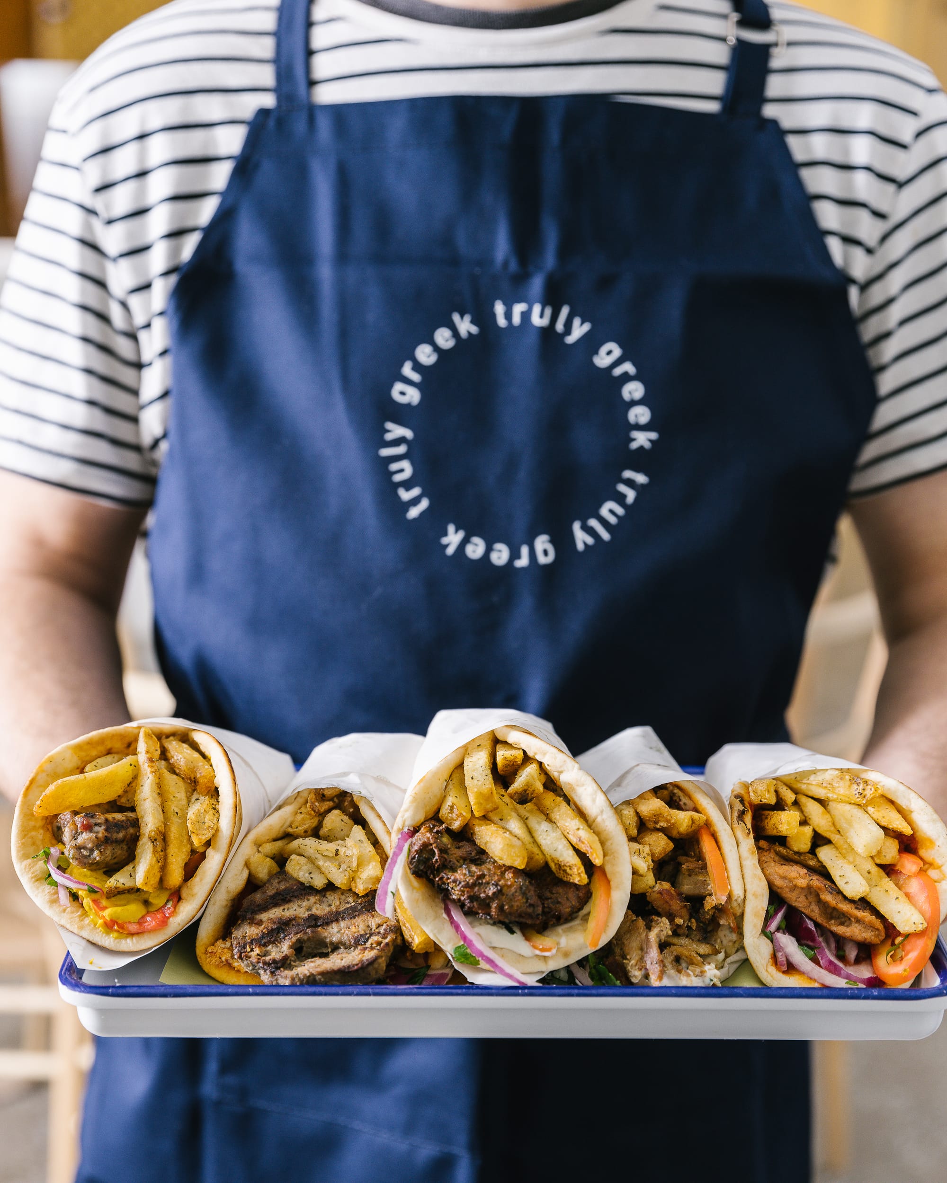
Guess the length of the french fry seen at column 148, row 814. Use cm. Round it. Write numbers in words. Seven centimetres.
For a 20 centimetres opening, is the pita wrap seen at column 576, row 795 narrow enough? Yes.
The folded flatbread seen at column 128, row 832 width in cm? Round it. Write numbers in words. Nine centimetres.
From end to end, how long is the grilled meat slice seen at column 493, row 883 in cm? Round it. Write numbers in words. Seven centimetres.
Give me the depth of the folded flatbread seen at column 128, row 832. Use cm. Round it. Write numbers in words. Sixty-eight centimetres.
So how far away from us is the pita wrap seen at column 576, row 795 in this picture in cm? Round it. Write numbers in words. Sixty-nine centimetres.
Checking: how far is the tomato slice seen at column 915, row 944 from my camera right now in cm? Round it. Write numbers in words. Sixty-eight centimetres.
